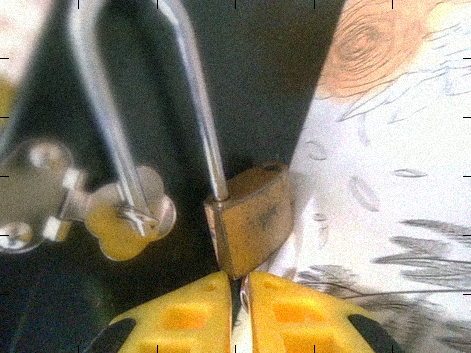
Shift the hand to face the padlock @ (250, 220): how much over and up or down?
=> right by 0.3 cm and up by 2.5 cm
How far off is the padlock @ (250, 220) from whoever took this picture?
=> 8.3 cm
